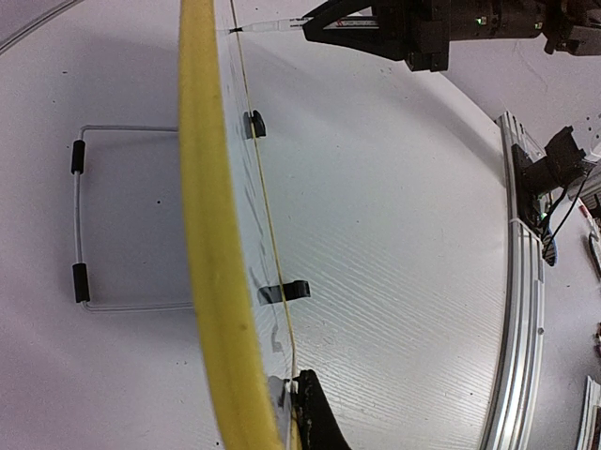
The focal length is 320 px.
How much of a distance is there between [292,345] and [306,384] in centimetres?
16.4

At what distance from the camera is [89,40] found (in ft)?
0.887

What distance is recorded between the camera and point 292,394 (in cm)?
8.1

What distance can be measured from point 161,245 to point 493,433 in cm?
41.6

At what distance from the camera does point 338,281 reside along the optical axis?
278mm

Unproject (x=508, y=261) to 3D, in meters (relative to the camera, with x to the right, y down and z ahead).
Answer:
(0.323, 0.063, 0.401)

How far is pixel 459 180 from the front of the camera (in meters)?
0.417

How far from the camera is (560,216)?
1.775 feet

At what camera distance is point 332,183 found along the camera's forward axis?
1.041 ft

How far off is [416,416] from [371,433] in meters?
0.055

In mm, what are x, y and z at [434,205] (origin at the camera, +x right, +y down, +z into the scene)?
(175, -17, 369)

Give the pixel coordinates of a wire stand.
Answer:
(78, 216)

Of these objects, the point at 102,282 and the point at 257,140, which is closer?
the point at 102,282

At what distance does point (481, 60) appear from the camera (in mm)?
504

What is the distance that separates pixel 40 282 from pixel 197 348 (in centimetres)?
12.9

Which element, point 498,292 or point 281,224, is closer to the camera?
point 281,224

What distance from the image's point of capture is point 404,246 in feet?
1.063

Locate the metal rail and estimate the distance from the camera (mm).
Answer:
[521, 309], 359 mm

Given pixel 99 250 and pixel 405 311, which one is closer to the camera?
pixel 99 250
